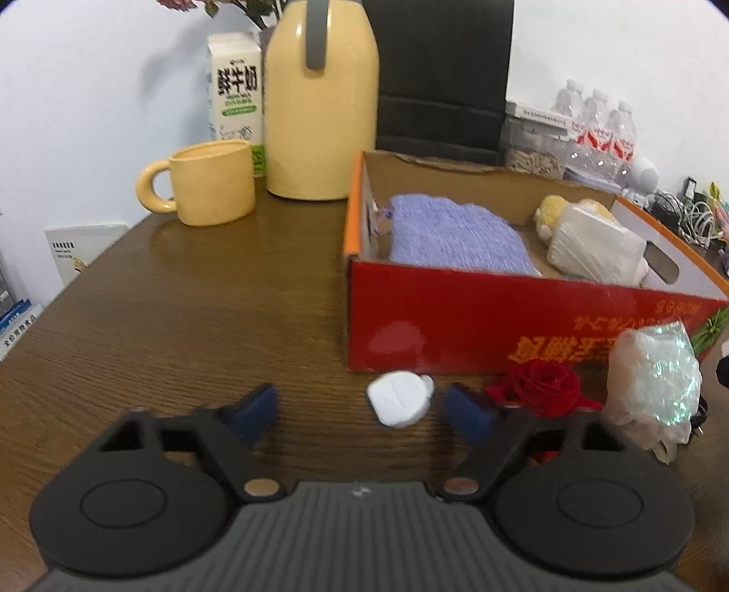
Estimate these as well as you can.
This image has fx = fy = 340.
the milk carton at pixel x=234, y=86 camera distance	14.8 inches
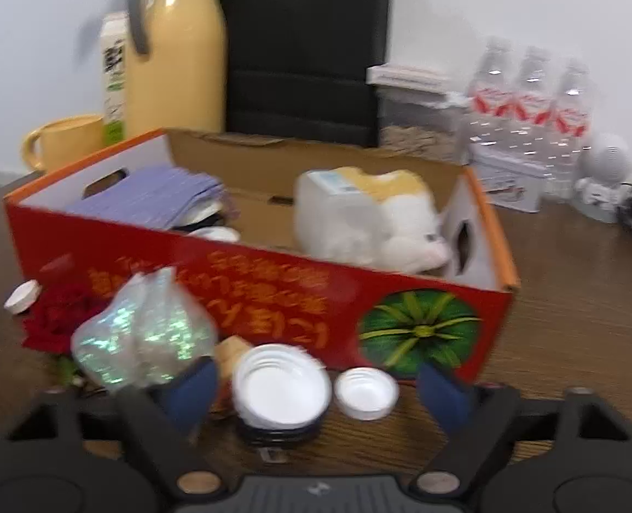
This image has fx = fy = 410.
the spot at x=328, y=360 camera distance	8.4 inches
